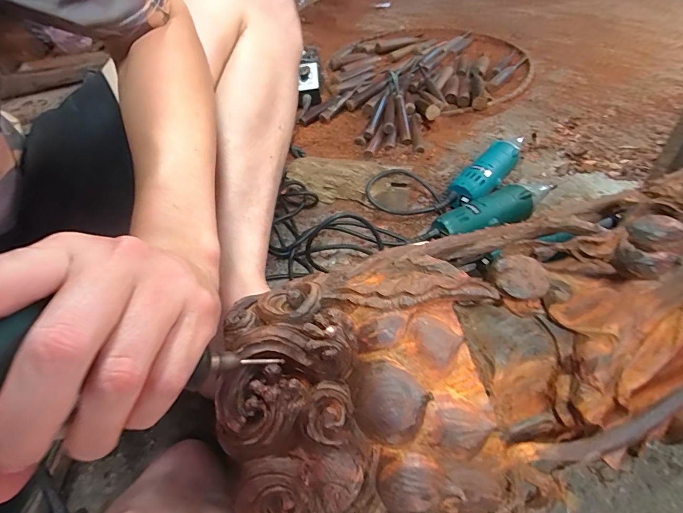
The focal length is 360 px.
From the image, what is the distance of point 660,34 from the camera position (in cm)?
98.1

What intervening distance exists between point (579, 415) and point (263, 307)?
0.725ft

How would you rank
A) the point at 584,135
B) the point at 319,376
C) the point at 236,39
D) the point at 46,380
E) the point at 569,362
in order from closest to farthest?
the point at 46,380 → the point at 319,376 → the point at 569,362 → the point at 236,39 → the point at 584,135

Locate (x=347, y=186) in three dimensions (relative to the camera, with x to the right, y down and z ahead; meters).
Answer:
(0.010, -0.117, 0.609)

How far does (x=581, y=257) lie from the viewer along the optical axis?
22.0 cm

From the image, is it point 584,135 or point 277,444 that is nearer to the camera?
point 277,444

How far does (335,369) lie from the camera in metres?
0.211

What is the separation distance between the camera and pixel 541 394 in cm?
25.1

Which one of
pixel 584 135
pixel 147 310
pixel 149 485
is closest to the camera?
pixel 147 310

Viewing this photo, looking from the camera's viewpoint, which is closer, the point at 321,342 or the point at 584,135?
the point at 321,342

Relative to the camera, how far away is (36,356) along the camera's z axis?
0.107 meters

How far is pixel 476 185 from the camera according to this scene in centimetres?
53.9

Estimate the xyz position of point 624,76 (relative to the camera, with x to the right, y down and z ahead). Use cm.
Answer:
(65.7, -41.7, 84.3)

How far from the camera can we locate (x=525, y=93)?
799mm

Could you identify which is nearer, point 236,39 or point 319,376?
point 319,376

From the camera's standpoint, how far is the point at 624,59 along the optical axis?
898mm

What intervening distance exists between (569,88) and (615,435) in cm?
86.4

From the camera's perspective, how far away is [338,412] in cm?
19.3

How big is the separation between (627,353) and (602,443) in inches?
2.48

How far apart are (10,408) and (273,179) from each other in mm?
330

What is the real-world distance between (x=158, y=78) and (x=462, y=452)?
31.8 centimetres

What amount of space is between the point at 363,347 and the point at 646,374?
0.598 feet

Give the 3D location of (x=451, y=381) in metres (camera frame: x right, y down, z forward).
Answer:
(0.060, 0.069, 0.199)
